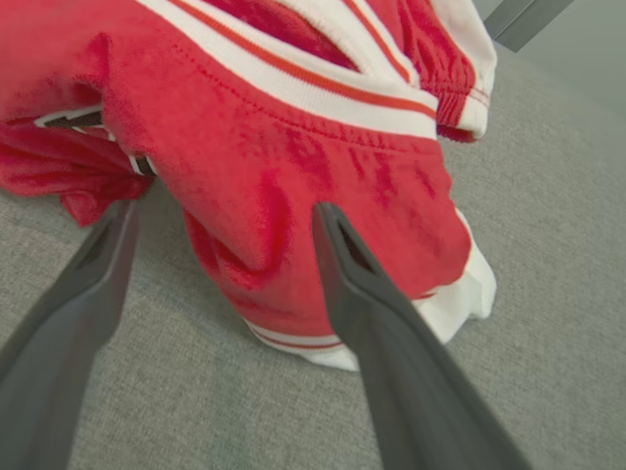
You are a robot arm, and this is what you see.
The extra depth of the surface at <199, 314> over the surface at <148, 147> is 6 centimetres.
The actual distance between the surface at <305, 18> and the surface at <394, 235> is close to 7 centimetres.
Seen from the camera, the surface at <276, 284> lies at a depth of 13 centimetres.
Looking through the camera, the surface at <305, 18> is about 13 centimetres away.
